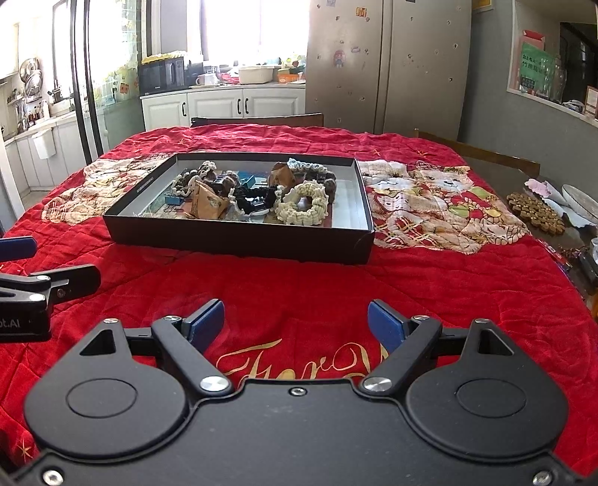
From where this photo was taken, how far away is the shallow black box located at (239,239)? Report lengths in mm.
The shallow black box located at (239,239) sits about 283 mm away.
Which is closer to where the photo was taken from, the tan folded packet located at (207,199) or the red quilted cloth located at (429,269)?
The red quilted cloth is nearer the lens.
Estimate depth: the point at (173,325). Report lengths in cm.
8.9 cm or so.
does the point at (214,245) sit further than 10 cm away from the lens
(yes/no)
yes
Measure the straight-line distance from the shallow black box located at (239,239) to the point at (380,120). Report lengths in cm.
Best guess: 140.4 cm.
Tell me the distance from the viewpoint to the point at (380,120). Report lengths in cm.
141.5 cm, roughly.
